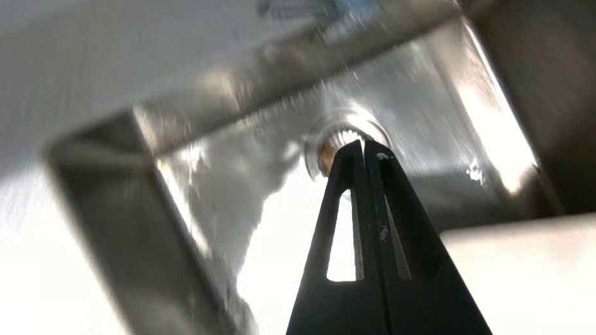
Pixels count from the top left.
* **pixel (x=547, y=59) depth beyond pixel (x=26, y=23) (millimeters):** 140
* **z offset pixel (x=320, y=140) from pixel (x=25, y=15) (millimeters):** 226
* **true distance pixel (x=231, y=297) to pixel (x=320, y=140) (millimeters):** 235
* **pixel (x=465, y=129) distance from viewpoint (millimeters):** 567
* **measured distance pixel (x=27, y=262) to pixel (x=25, y=15) (millimeters):** 190
